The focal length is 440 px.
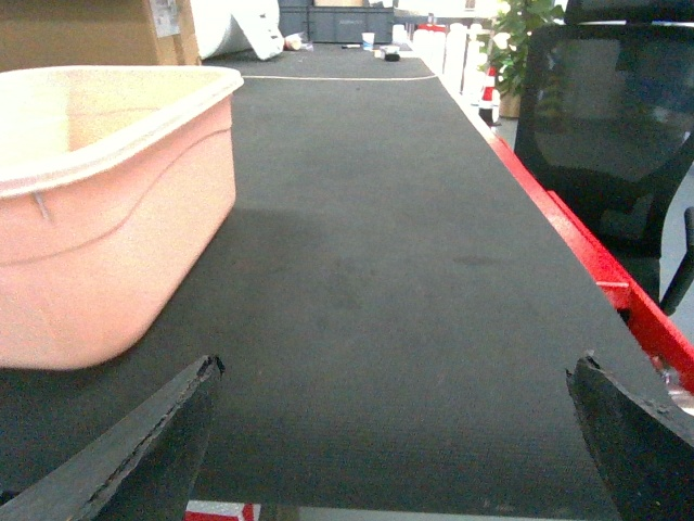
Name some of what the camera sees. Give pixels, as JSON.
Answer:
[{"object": "black office chair", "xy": [607, 130]}]

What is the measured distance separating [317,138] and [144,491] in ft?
2.587

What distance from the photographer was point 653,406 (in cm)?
7.8

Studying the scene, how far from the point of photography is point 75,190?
0.709 feet

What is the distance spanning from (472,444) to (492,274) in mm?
182

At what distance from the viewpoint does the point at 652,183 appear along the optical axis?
3.799ft

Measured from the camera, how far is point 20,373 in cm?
29.1

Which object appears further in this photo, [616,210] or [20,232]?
[616,210]

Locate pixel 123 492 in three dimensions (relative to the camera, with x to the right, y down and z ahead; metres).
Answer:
(-0.037, 0.036, 0.069)

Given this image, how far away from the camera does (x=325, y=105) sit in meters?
1.057

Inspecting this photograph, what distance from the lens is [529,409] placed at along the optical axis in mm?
272

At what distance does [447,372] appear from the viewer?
0.295m

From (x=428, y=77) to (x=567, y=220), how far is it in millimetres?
1148

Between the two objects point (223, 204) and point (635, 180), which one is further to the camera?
point (635, 180)

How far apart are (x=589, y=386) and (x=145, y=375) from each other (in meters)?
0.280

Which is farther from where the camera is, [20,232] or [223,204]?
[223,204]

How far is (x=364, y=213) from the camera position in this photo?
51.4 cm

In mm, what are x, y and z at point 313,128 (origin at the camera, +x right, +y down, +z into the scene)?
(-81, -282, 873)
